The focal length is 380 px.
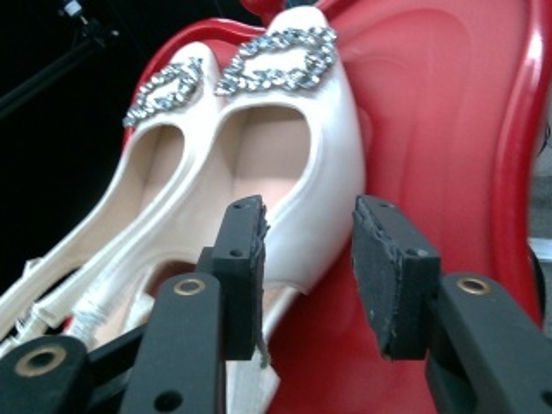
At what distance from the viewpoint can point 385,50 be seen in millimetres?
202

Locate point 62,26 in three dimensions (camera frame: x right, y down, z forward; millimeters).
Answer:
(-630, -534, 1104)

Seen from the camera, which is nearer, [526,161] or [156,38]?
[526,161]

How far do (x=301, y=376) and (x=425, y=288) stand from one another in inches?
4.63

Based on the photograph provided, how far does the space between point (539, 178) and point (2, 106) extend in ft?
5.826

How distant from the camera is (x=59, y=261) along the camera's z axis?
8.01 inches

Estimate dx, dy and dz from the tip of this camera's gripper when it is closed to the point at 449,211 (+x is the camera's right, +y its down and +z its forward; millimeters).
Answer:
(64, -5, 46)

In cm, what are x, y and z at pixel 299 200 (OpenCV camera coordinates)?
(0.9, -0.2, 14.0)

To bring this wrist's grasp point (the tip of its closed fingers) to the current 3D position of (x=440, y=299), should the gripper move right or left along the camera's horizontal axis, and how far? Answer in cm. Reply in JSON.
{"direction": "right", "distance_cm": 2.2}

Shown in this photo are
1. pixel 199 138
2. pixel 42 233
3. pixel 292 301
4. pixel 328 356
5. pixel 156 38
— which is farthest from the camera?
pixel 156 38

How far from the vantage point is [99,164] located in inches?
48.90

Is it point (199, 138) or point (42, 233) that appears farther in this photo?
point (42, 233)

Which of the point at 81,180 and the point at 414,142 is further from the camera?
the point at 81,180

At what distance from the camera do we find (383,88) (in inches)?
7.66

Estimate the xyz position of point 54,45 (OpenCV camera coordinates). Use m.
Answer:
(-0.649, -0.473, 1.094)

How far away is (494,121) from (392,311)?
123mm

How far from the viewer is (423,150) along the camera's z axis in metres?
0.172

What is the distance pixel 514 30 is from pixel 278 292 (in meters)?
0.158

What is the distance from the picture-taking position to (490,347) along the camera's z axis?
2.19 inches

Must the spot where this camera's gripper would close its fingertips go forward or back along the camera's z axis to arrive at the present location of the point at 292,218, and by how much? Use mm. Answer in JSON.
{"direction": "forward", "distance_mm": 26}

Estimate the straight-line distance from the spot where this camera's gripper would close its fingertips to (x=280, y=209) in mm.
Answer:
28

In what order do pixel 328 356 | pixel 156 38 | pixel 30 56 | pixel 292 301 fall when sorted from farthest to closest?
pixel 156 38
pixel 30 56
pixel 328 356
pixel 292 301

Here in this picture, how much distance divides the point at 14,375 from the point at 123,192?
0.187 metres

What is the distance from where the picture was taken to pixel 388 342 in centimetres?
8.0

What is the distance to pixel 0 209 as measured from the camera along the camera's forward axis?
3.452ft

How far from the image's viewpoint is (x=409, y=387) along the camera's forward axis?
0.151 meters

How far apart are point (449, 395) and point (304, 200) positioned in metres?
0.086
